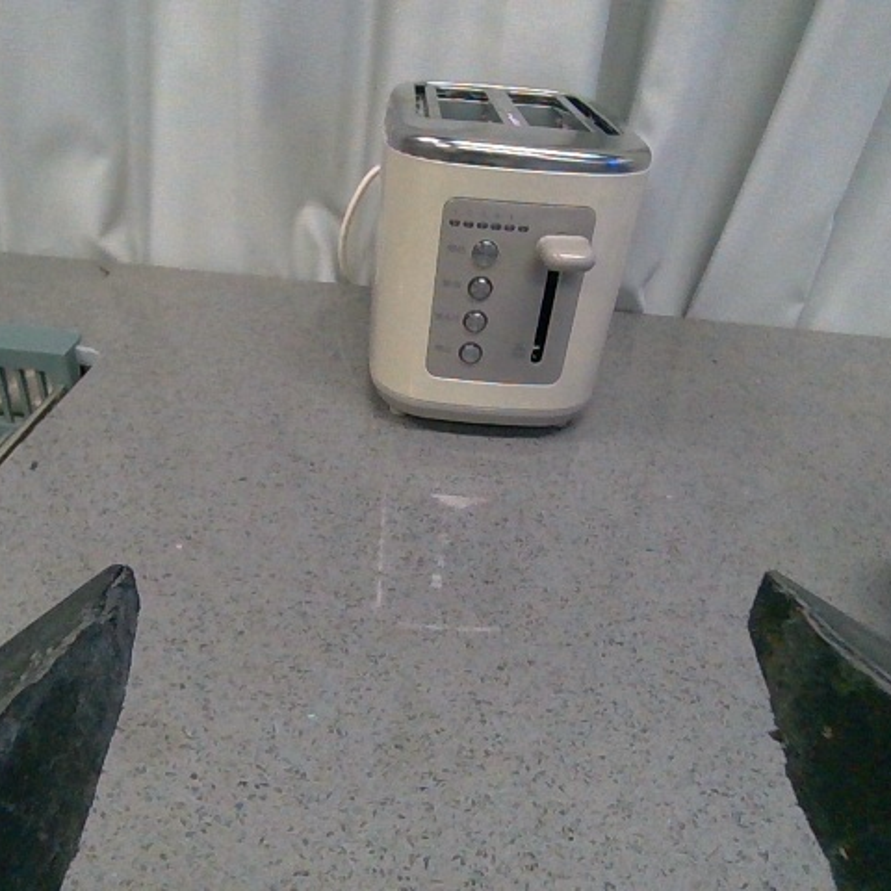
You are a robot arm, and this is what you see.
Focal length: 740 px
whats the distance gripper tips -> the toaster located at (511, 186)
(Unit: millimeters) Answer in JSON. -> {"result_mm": 344}
